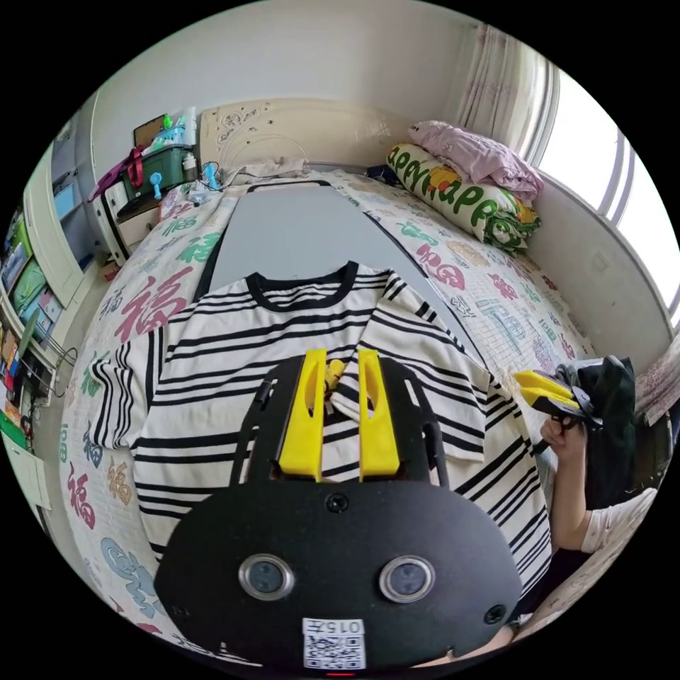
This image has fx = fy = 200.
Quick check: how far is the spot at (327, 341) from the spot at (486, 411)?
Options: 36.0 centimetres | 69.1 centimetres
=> 36.0 centimetres
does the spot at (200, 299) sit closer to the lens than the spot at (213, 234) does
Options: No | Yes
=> Yes
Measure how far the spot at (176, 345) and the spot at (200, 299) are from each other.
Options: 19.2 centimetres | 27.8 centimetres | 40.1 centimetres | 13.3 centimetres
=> 13.3 centimetres
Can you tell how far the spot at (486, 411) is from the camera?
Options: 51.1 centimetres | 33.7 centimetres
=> 33.7 centimetres
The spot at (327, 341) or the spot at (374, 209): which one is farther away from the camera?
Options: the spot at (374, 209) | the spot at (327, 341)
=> the spot at (374, 209)
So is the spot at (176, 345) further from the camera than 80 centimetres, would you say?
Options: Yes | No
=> No
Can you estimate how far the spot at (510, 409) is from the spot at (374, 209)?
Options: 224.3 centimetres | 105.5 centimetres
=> 105.5 centimetres
